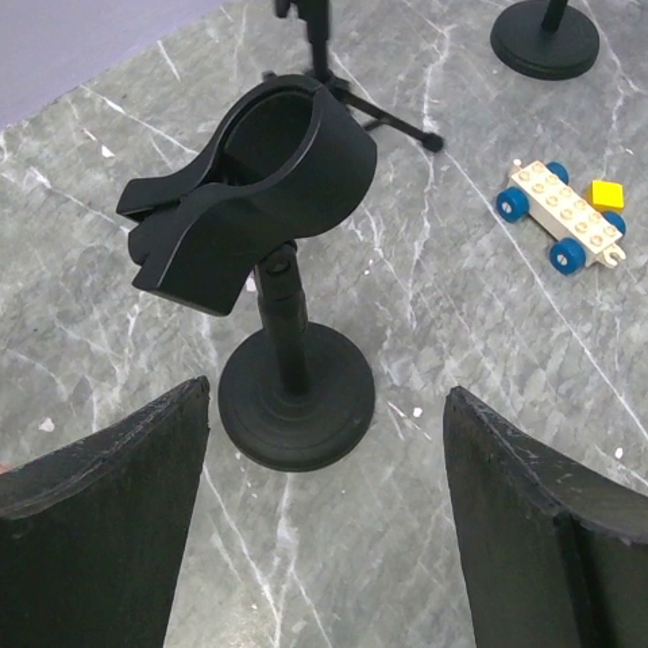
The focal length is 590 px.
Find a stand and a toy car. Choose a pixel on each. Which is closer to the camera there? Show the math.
Stand: at (543, 34), depth ≈ 58.8 cm
Toy car: at (587, 230), depth ≈ 45.4 cm
Compare the depths: 45.4 < 58.8
Closer: toy car
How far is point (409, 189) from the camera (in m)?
0.509
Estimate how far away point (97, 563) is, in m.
0.083
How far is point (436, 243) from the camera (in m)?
0.483
